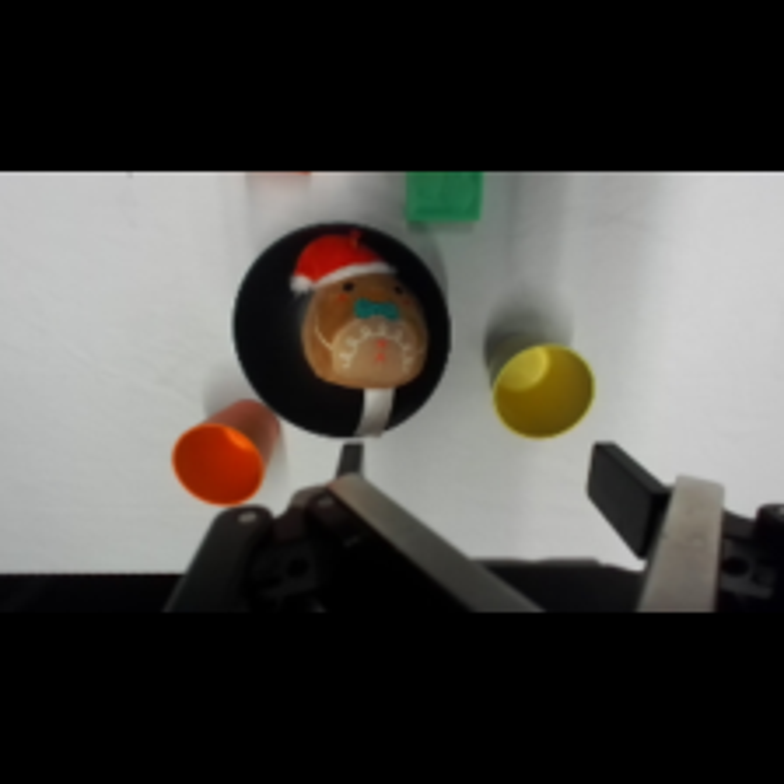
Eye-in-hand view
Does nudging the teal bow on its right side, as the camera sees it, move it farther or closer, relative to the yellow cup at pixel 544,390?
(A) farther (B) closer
(A)
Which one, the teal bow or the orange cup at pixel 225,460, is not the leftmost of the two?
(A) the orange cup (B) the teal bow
(B)
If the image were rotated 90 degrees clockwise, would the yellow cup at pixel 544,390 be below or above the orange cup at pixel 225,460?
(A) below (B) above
(A)
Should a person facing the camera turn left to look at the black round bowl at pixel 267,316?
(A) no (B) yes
(A)
